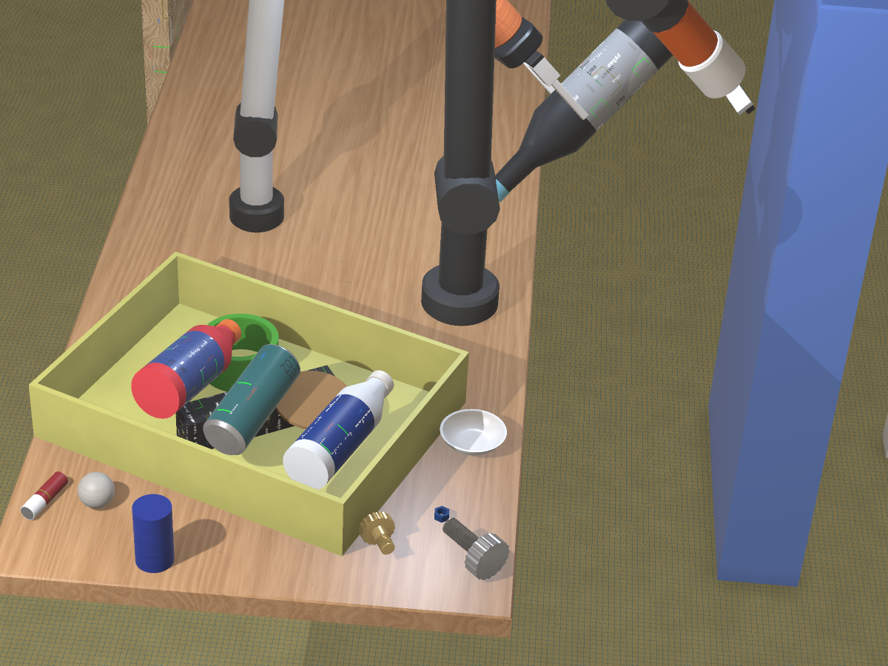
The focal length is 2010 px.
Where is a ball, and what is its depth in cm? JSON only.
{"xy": [96, 490], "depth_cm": 216.4}
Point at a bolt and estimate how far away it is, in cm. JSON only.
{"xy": [478, 549], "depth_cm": 210.4}
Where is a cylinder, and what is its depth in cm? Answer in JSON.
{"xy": [153, 533], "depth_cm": 208.0}
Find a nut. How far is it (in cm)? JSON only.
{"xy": [441, 513], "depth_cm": 220.8}
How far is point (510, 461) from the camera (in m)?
2.284
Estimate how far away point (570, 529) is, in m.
3.545
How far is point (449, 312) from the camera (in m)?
2.469
